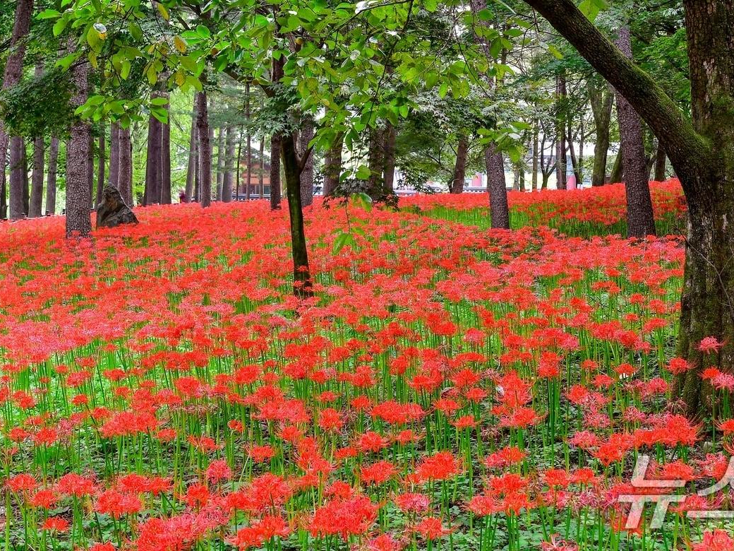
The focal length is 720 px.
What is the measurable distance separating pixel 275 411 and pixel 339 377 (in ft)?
3.15

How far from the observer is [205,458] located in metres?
5.01

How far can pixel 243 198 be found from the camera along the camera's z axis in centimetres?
6083

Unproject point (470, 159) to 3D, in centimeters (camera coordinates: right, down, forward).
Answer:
(483, -541, 3345)

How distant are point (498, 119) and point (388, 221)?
6432mm

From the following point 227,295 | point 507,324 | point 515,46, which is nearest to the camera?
point 507,324

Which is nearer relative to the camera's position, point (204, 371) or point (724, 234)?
point (724, 234)

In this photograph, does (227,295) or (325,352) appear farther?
(227,295)

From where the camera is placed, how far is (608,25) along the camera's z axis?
12153 millimetres

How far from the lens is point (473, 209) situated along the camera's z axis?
18647 millimetres

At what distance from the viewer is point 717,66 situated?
15.3 ft

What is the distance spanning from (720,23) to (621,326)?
2.72m

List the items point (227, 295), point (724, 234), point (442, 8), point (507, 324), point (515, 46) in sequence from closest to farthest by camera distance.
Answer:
point (724, 234)
point (507, 324)
point (227, 295)
point (442, 8)
point (515, 46)

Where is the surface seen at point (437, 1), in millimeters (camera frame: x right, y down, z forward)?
(528, -2036, 5343)

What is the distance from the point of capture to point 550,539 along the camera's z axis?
135 inches

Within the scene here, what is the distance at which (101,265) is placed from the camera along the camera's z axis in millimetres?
14438

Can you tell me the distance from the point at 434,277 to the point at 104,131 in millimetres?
14792

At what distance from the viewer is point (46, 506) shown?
3457 millimetres

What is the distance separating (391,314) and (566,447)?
3485 mm

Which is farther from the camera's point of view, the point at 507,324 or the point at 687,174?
the point at 507,324

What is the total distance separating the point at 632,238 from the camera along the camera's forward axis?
9745 millimetres

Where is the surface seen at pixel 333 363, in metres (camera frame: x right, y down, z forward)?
(-0.27, 0.72, 5.95)

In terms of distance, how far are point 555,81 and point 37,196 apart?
22926 millimetres
